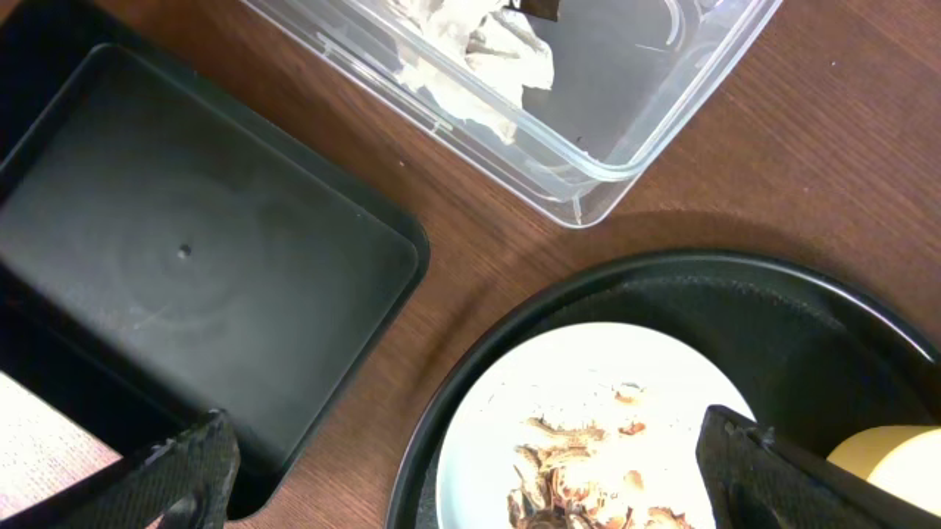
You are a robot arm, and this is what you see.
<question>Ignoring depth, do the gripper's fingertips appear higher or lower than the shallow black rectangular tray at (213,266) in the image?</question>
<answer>The gripper's fingertips are lower in the image.</answer>
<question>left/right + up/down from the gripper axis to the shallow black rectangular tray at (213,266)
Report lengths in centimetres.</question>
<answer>The gripper should go 15.9 centimetres left and 5.7 centimetres down.</answer>
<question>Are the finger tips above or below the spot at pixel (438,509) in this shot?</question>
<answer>The finger tips appear above the spot at pixel (438,509) in the shot.</answer>
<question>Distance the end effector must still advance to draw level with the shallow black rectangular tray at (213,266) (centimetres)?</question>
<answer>Around 19.1 centimetres forward.</answer>
